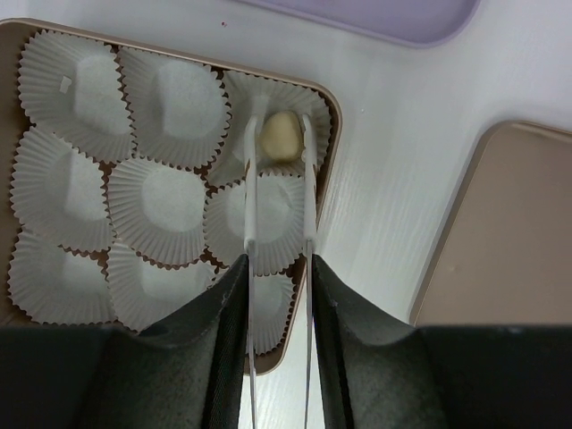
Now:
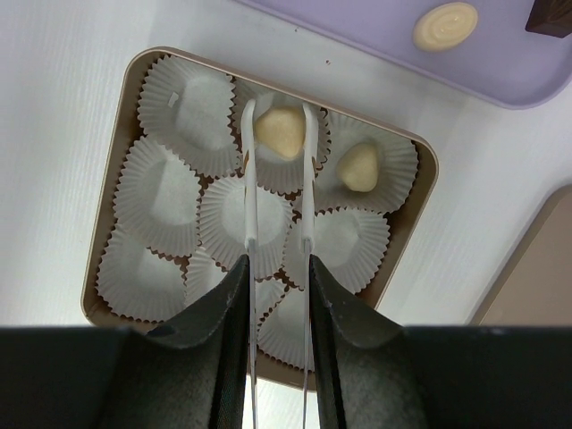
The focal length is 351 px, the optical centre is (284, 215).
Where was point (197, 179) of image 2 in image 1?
[97, 165]
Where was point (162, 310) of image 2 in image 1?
[92, 312]
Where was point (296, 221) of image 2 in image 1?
[211, 195]
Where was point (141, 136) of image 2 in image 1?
[30, 126]
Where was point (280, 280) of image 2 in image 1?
[208, 262]
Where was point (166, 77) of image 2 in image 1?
[48, 59]
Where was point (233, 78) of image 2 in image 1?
[115, 47]
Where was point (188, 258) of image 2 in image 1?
[107, 252]
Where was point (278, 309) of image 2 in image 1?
hidden
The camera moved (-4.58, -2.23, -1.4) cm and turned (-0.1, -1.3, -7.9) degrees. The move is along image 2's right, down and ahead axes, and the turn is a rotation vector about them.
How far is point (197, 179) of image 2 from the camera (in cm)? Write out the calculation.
Match in image 1: (97, 165)
Lens distortion: small
Without the rotation = (97, 165) rotated by (0.1, 1.3, 7.9) degrees = (116, 141)
Parallax in x = 116 - 197 = -81 px
Pixels from centre = 116 - 284 = -168 px
Depth = (focal length * move right - pixels from centre * move ahead) / parallax = (351 * (-4.58) - (-168) * (-1.4)) / (-81) = (-1607.58 - 235.2) / (-81) = -1842.78 / (-81) = 22.8 cm
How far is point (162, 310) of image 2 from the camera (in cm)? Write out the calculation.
Match in image 1: (92, 312)
Lens distortion: small
Without the rotation = (92, 312) rotated by (0.1, 1.3, 7.9) degrees = (91, 284)
Parallax in x = 91 - 162 = -71 px
Pixels from centre = 91 - 284 = -193 px
Depth = (focal length * move right - pixels from centre * move ahead) / parallax = (351 * (-4.58) - (-193) * (-1.4)) / (-71) = (-1607.58 - 270.2) / (-71) = -1877.78 / (-71) = 26.4 cm
